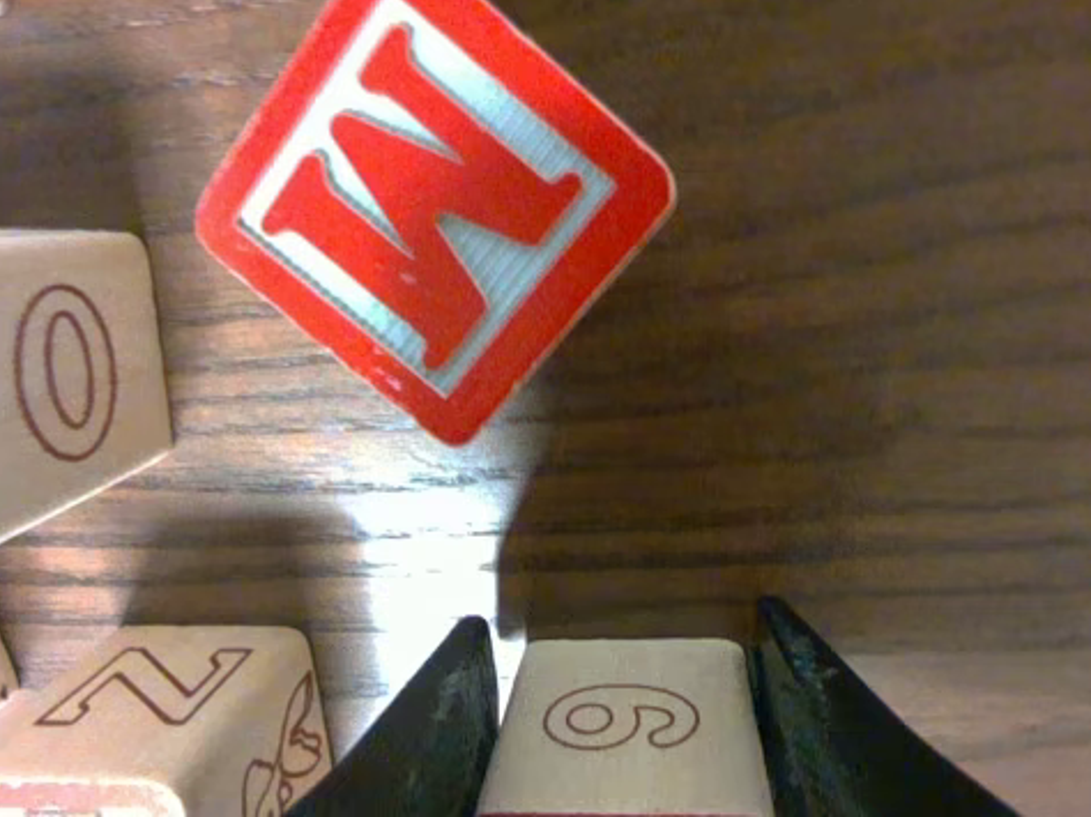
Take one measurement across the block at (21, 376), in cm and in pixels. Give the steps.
True size: about 3.2 cm
Endpoints: (21, 233), (21, 530)
Apparent size = 530 - 233 = 297 px
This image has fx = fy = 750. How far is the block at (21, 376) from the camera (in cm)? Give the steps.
Distance from the camera = focal length * true size / apparent size = 750 * 3.2 / 297 = 8.1 cm
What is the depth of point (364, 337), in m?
0.064
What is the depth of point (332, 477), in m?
0.101
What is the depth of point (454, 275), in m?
0.062
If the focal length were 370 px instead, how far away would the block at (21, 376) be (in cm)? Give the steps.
Distance from the camera = focal length * true size / apparent size = 370 * 3.2 / 297 = 4.0 cm
